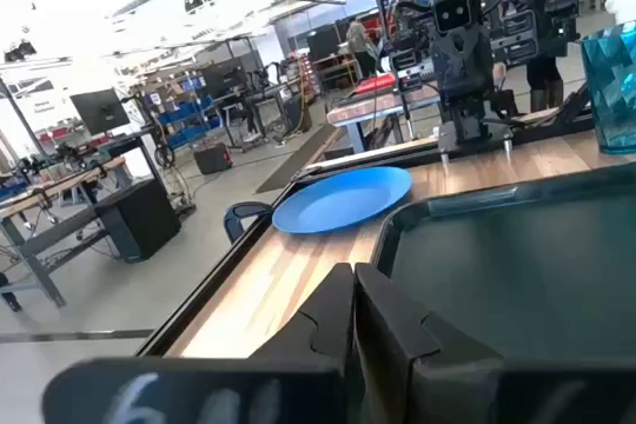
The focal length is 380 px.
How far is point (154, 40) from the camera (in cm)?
534.0
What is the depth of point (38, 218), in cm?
322.6
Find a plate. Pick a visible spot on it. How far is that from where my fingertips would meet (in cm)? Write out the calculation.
Where the fingertips would meet: pixel (355, 282), depth ~ 11.0 cm
Plate: pixel (335, 204), depth ~ 68.6 cm
Forward = object depth - fingertip depth = 68.6 - 11.0 = 57.6 cm
Right of the fingertips ~ 1.6 cm
Down from the fingertips ~ -3.9 cm
Straight-line distance = sqrt(forward**2 + right**2 + down**2) = sqrt(57.6**2 + 1.6**2 + (-3.9)**2) = 57.8 cm
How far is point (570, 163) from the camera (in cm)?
54.0
